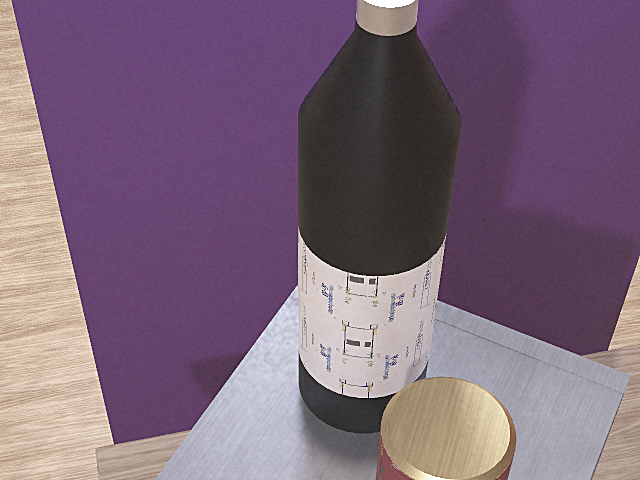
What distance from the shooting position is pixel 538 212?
1.355 metres

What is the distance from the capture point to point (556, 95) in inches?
47.85

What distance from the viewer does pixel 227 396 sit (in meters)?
0.705

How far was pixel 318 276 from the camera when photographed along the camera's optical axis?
1.952ft

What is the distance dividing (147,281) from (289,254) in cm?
18.0

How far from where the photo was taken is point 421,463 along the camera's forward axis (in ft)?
1.779

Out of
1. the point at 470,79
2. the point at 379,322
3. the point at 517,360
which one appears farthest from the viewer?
the point at 470,79

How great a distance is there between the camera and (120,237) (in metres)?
1.210

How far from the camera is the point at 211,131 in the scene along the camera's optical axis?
113.1cm

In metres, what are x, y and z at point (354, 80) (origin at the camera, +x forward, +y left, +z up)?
(0.511, -0.017, 0.079)

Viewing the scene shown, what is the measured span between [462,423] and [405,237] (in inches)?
4.19

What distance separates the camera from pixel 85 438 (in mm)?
1832

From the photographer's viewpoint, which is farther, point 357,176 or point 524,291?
point 524,291

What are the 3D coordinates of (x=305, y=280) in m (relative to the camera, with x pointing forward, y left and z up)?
(0.613, 0.009, -0.024)

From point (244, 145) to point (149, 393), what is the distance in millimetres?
448

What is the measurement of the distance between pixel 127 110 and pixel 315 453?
534 millimetres

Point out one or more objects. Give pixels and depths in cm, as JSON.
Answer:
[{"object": "bottle", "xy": [372, 217], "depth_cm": 54.3}]
